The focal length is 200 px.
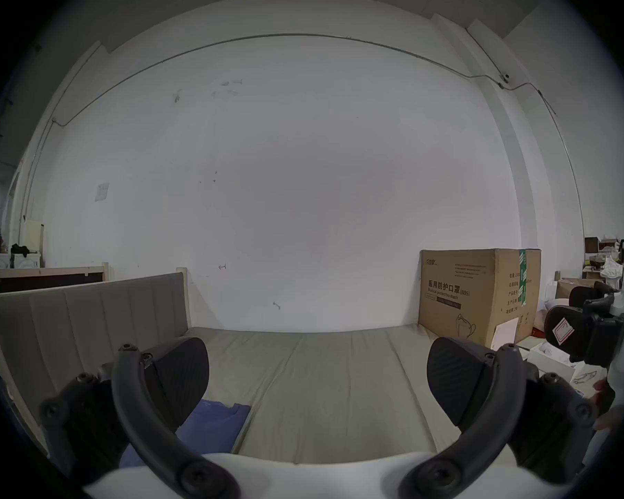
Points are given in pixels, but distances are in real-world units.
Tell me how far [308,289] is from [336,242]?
1.046 feet

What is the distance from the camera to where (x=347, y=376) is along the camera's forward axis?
634 mm

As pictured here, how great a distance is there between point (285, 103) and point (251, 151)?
1.516ft

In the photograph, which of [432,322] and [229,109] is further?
[229,109]

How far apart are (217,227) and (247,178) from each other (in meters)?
0.350

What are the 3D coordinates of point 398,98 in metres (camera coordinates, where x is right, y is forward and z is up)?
(0.694, 1.180, 1.231)

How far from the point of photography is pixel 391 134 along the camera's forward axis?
1171mm

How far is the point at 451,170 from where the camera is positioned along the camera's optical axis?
3.872 ft

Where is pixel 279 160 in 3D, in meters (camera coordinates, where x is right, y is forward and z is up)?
(-0.205, 1.139, 0.556)

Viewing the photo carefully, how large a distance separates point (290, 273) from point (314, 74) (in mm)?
1553

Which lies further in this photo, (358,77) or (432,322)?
(358,77)

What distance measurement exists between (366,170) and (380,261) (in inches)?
23.05

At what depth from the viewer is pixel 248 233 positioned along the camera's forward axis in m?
1.118

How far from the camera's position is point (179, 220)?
1.096m

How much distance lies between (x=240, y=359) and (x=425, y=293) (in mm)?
1117

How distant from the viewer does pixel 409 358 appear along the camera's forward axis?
71.1cm

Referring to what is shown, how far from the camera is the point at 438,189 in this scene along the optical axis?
117.5cm

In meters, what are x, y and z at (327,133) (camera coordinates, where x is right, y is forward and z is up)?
(0.097, 1.156, 0.770)

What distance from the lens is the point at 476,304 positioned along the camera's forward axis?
65.7 centimetres

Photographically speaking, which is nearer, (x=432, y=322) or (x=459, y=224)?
(x=432, y=322)

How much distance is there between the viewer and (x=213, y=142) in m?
1.122
